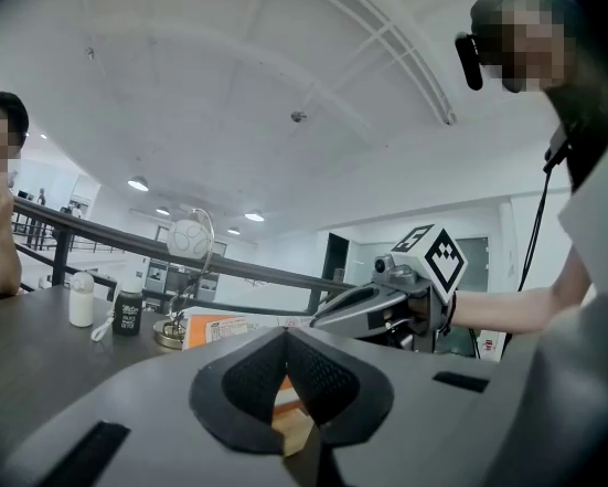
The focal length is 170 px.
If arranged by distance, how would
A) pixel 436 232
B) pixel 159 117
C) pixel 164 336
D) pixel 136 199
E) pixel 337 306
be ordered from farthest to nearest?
pixel 136 199 > pixel 159 117 > pixel 164 336 > pixel 337 306 > pixel 436 232

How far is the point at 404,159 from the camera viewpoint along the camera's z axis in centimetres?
259.5

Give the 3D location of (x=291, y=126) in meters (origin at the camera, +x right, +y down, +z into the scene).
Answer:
(-0.186, -2.172, 2.720)

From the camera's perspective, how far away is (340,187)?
3.69m

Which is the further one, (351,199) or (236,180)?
(236,180)

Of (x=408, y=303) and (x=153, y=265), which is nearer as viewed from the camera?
(x=408, y=303)

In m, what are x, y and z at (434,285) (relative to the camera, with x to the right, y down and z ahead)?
(0.130, 0.041, 0.143)

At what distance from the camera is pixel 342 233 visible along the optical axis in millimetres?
4854

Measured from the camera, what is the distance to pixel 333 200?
3764 mm

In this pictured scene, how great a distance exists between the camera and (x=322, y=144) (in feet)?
10.04

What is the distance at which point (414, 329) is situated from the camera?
6.36 inches

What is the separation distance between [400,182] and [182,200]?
20.418ft

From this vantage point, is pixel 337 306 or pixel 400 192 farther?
pixel 400 192

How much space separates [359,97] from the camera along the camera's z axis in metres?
2.07

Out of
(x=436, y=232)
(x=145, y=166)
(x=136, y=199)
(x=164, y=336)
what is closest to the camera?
(x=436, y=232)

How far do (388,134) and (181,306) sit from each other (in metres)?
3.63

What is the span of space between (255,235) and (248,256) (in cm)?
82.3

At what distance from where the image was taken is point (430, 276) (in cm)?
14.4

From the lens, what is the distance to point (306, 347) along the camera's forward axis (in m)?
0.08

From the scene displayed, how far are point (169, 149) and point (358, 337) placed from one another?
16.025 feet

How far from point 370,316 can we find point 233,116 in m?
3.61

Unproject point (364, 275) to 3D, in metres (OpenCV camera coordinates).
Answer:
(1.788, 0.931, 4.743)

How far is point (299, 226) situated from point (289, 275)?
3.79 m
